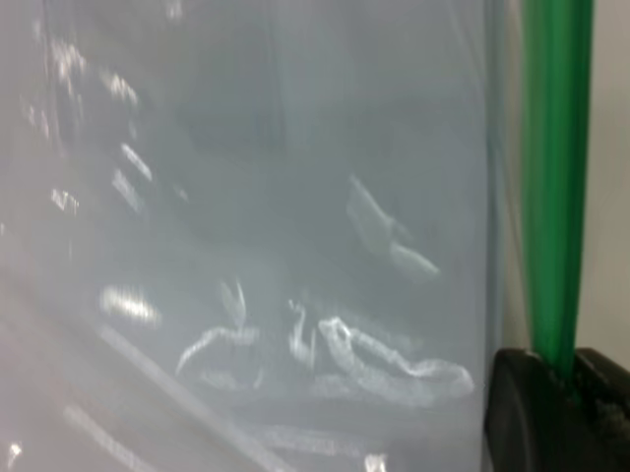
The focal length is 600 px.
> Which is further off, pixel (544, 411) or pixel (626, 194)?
Pixel (626, 194)
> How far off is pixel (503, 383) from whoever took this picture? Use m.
Around 0.117 m
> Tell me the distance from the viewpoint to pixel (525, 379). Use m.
Around 0.113 m
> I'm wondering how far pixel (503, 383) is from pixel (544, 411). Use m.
Around 0.015 m
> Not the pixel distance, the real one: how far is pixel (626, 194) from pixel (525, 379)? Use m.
Around 0.073 m
